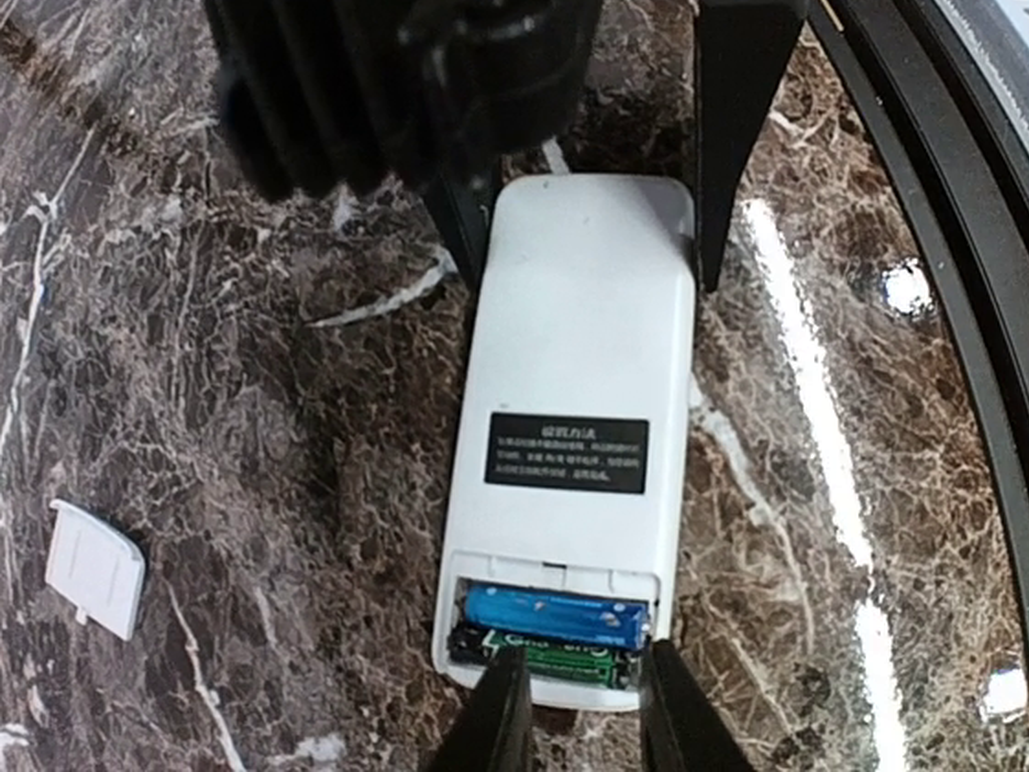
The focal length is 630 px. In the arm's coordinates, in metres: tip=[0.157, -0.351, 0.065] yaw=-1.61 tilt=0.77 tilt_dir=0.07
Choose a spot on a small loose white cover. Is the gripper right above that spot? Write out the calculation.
Small loose white cover: at (98, 569)
Going straight down, the gripper lands at: (604, 638)
Gap right in the picture: about -0.170 m
Gap up in the picture: about 0.000 m
Picture right, in the arm's axes = (cos(yaw), sin(yaw)) = (cos(-1.61), sin(-1.61)) = (-0.039, -0.999)
Picture up, in the arm's axes = (-sin(yaw), cos(yaw)) = (0.999, -0.039)
Move = gap right * picture right + gap up * picture up = -0.170 * (-0.039, -0.999) + 0.000 * (0.999, -0.039) = (0.007, 0.170) m
Goal = tip + move = (0.157, -0.351) + (0.007, 0.170) = (0.164, -0.181) m
Length of the move = sqrt(0.007^2 + 0.170^2) = 0.170 m
Lined up (within 0.02 m)? 0.170 >= 0.02, so no
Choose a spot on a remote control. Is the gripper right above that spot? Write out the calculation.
Remote control: at (576, 351)
Going straight down, the gripper lands at: (604, 638)
Gap right in the picture: about -0.006 m
Gap up in the picture: about 0.065 m
Picture right, in the arm's axes = (cos(yaw), sin(yaw)) = (cos(-1.61), sin(-1.61)) = (-0.039, -0.999)
Picture up, in the arm's axes = (-sin(yaw), cos(yaw)) = (0.999, -0.039)
Move = gap right * picture right + gap up * picture up = -0.006 * (-0.039, -0.999) + 0.065 * (0.999, -0.039) = (0.065, 0.003) m
Goal = tip + move = (0.157, -0.351) + (0.065, 0.003) = (0.222, -0.348) m
Length of the move = sqrt(0.065^2 + 0.003^2) = 0.065 m
Lined up (within 0.02 m)? 0.065 >= 0.02, so no
